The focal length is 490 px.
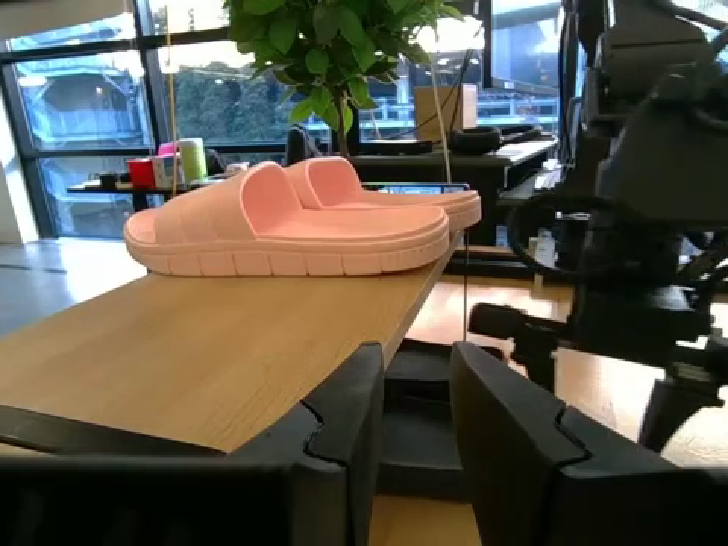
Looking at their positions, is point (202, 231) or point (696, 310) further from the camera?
point (202, 231)

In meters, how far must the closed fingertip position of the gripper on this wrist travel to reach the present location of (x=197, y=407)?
0.10

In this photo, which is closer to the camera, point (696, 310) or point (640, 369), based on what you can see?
point (696, 310)

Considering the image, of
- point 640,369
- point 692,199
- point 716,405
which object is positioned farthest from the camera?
point 640,369

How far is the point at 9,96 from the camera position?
4.20 meters

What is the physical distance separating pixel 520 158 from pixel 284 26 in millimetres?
852

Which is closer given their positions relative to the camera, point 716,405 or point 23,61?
point 716,405

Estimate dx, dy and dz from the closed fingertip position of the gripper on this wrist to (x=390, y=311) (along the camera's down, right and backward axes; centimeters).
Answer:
(0.1, 0.2, -15.1)

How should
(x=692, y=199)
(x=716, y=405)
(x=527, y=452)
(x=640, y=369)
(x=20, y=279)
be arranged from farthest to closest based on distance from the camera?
(x=20, y=279), (x=640, y=369), (x=716, y=405), (x=692, y=199), (x=527, y=452)

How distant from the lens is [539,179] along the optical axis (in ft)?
4.08

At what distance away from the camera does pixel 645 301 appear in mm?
274

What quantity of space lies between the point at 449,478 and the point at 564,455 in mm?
291

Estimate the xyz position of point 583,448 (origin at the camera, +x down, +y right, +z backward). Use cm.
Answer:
(2.2, 2.8, -6.2)

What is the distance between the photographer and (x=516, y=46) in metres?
2.56

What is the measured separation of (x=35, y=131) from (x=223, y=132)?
189.4 centimetres

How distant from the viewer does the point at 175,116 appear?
3.75 metres

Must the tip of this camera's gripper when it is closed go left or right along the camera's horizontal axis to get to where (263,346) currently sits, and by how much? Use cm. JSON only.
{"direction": "left", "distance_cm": 5.8}

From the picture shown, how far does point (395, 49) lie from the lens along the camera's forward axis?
1.605 feet

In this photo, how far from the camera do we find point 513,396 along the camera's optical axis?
7.7cm

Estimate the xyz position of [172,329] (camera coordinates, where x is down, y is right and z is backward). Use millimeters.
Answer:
(28, -94, -243)

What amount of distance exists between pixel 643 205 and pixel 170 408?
0.23 meters

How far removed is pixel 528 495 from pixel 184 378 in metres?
0.16

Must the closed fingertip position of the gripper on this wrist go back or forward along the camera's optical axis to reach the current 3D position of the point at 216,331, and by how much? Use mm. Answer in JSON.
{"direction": "forward", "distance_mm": 133}

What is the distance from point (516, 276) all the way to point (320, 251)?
1.723 ft

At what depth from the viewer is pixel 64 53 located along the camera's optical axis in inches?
155.31

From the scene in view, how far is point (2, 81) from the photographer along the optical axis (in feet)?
13.72

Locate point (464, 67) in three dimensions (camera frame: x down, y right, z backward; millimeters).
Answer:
(-587, 289, -1397)
